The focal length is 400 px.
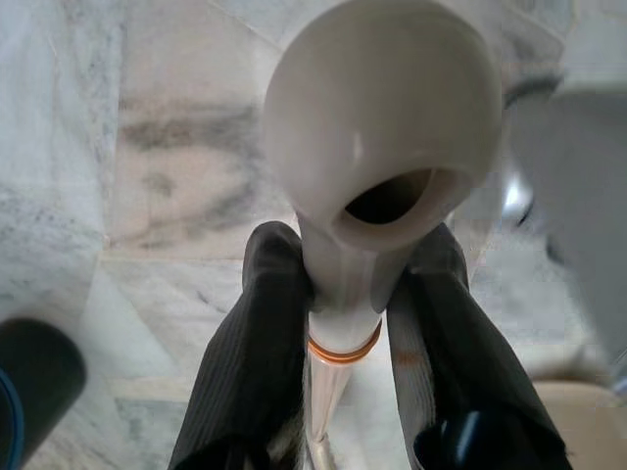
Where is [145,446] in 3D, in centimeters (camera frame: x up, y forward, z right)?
(-47.9, 89.1, -38.7)

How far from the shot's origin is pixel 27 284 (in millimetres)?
799

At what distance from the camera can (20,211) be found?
0.730 meters

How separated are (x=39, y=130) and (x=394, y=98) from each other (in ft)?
2.537

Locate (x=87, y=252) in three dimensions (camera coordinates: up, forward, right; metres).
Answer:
(-0.033, 0.741, -0.430)

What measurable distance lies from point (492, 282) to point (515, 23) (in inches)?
14.72

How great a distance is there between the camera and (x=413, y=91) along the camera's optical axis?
0.222 feet

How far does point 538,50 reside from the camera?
51.1 cm

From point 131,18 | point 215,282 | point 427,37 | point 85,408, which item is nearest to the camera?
point 427,37

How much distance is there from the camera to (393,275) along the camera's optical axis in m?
0.078

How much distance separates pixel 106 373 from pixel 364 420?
555 millimetres

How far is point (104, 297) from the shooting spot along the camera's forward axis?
77.7 cm

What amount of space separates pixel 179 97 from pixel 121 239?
0.284 m

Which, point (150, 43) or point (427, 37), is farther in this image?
point (150, 43)

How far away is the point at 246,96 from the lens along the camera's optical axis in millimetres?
582

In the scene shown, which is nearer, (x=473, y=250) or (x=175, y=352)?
(x=473, y=250)

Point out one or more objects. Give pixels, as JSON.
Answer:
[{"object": "orange ring", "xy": [341, 351]}, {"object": "white broom handle", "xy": [377, 147]}]

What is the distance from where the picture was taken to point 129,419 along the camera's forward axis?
87.4 cm
